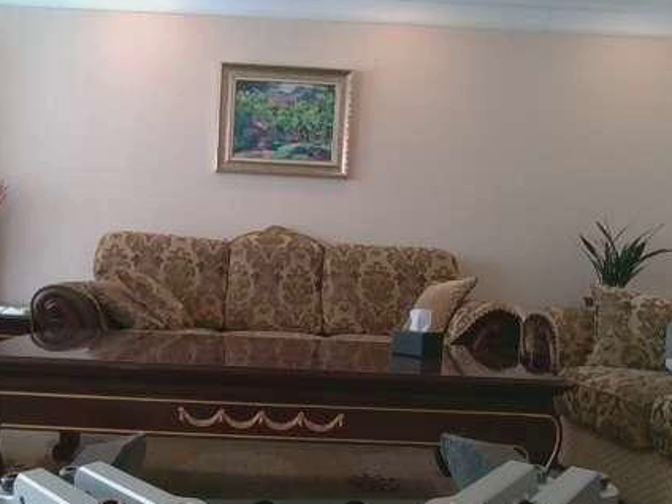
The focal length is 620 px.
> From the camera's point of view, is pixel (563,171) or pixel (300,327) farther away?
Pixel (563,171)
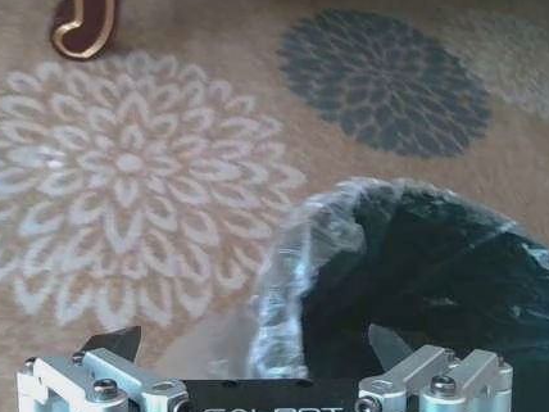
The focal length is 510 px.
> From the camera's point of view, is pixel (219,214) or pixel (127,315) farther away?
Pixel (219,214)
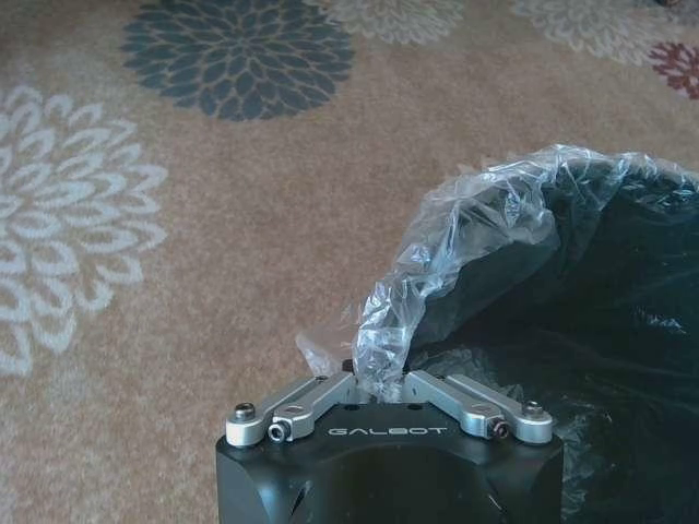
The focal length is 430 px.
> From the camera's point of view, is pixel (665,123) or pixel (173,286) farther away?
Pixel (665,123)
